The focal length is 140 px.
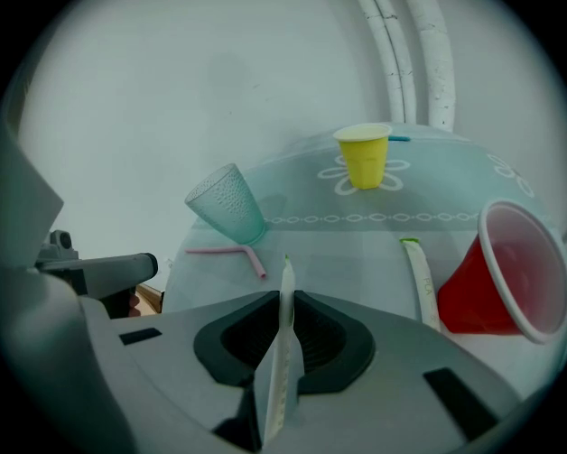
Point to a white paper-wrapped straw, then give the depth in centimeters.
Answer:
(286, 301), 9.9 centimeters

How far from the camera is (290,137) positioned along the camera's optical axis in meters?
0.59

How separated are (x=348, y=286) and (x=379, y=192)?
134mm

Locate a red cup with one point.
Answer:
[507, 271]

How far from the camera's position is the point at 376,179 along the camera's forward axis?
158mm

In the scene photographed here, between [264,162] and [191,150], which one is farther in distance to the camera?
[191,150]

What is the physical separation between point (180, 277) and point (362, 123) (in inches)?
38.55

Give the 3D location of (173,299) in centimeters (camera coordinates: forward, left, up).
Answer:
(18.2, 18.7, -12.4)

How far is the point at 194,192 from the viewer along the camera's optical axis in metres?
0.16

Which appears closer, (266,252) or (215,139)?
(266,252)

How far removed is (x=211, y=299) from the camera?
0.510 ft

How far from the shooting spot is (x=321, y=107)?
20.35 inches

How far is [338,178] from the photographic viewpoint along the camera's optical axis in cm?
21.7

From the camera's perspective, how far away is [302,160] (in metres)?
0.33

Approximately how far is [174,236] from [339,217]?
1.05 meters

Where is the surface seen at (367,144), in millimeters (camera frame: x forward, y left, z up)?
(123, -93, 91)

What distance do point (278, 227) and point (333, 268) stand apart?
0.320 ft

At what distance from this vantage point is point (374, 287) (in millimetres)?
97

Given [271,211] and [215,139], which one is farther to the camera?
[215,139]
